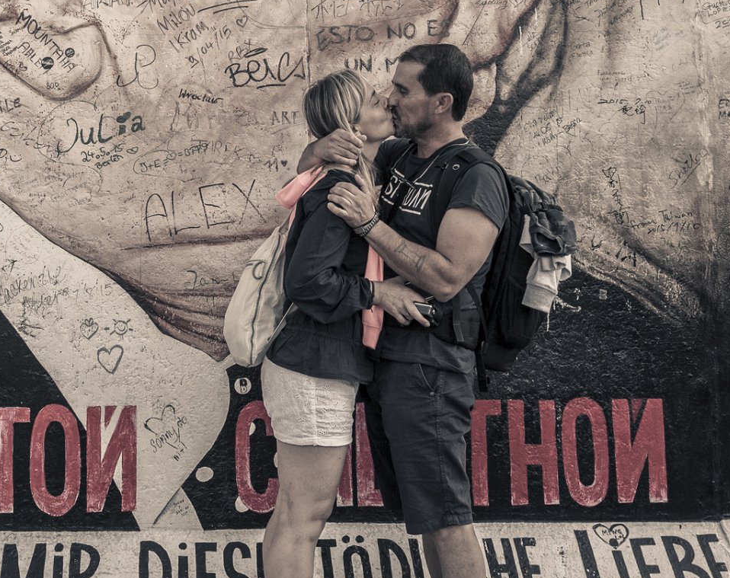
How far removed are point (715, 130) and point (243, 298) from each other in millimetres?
2379

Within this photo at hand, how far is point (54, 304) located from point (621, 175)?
7.94ft

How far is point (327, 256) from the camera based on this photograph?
10.2ft

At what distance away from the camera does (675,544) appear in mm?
4312

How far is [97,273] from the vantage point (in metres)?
4.35

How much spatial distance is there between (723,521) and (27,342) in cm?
285

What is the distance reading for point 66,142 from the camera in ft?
14.2

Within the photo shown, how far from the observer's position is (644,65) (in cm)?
457

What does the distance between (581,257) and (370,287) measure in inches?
63.7

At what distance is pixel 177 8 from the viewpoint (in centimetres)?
438

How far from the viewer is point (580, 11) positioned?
455 centimetres

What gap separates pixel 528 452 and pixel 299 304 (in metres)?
1.59

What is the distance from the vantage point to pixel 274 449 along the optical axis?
4372mm

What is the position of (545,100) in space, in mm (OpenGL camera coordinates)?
(763, 802, -4536)

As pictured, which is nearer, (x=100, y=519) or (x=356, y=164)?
(x=356, y=164)

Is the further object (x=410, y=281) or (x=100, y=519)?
(x=100, y=519)

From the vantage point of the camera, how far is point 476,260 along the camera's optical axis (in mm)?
3151

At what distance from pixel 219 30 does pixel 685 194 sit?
2.07m

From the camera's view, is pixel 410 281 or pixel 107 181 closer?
pixel 410 281

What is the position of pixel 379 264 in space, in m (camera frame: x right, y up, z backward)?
(0.04, 0.08, -3.25)

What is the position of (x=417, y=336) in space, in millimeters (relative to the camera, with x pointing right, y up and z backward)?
(153, -137, -3240)
